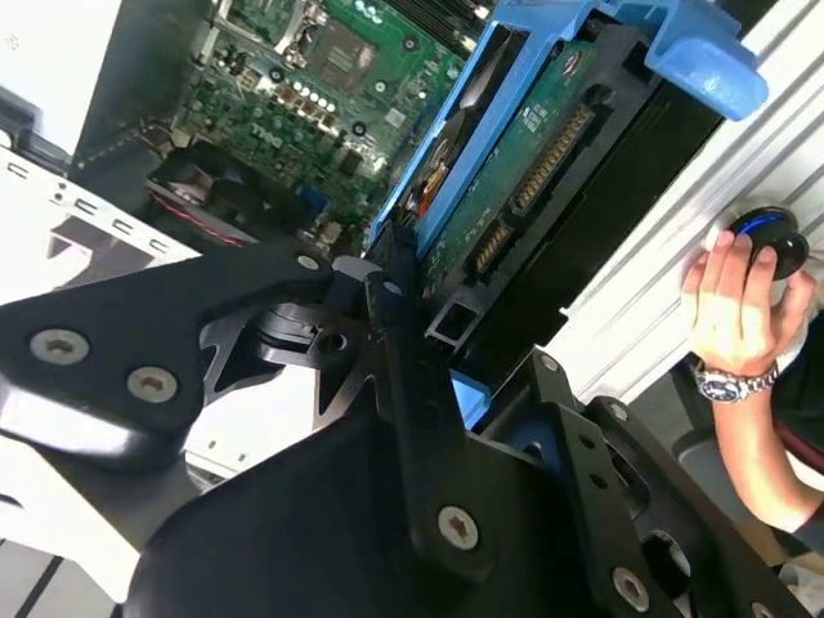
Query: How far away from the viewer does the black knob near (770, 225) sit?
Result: 16.8 inches
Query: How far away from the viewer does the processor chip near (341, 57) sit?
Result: 15.2 inches
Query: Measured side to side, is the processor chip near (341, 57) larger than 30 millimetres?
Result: Yes
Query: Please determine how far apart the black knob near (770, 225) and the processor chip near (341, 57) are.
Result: 14.9 inches
